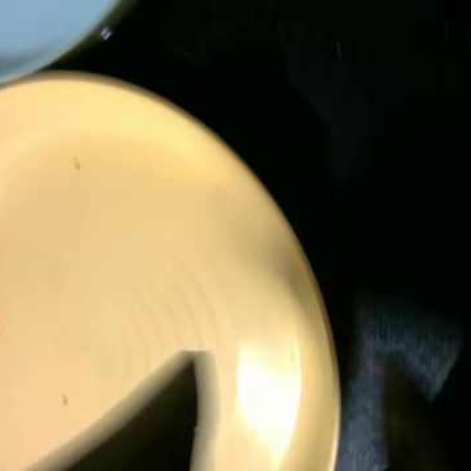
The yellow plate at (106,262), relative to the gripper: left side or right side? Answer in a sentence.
Compared with the jaws, the yellow plate at (106,262) is off to the left.

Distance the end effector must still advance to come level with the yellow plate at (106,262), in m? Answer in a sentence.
The fingertips would come level with the yellow plate at (106,262) after a forward move of 0.051 meters.

